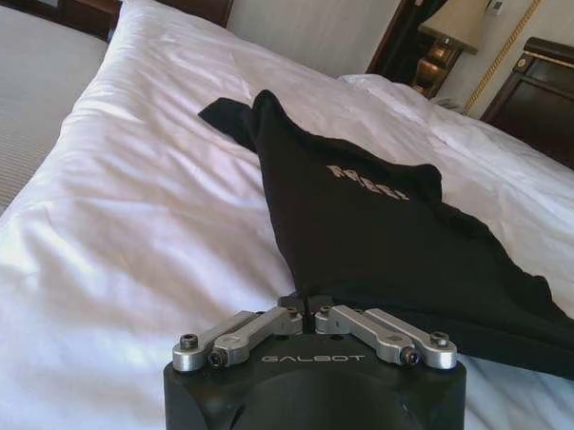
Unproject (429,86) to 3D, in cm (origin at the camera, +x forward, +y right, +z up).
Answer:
(274.4, 104.0, 94.2)

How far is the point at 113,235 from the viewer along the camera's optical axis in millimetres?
331

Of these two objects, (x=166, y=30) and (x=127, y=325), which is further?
(x=166, y=30)

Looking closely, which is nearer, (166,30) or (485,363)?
(485,363)

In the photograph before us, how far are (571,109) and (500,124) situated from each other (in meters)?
0.40

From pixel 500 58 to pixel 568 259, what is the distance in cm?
218.9

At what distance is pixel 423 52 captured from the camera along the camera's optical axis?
12.083 ft

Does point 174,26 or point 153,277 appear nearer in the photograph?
point 153,277

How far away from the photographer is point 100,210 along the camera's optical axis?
1.156 feet

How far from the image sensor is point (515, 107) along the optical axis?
2274mm

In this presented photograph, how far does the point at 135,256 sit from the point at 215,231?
0.10 metres

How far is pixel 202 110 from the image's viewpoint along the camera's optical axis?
67.8 cm

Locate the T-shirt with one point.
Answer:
[385, 225]

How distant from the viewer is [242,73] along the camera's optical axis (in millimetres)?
1017

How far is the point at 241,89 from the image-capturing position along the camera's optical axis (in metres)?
0.90

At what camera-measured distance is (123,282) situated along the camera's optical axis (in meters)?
0.29

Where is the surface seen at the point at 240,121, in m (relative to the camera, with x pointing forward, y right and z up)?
(0.638, -0.080, 0.160)

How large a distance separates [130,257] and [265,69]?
100.7 centimetres
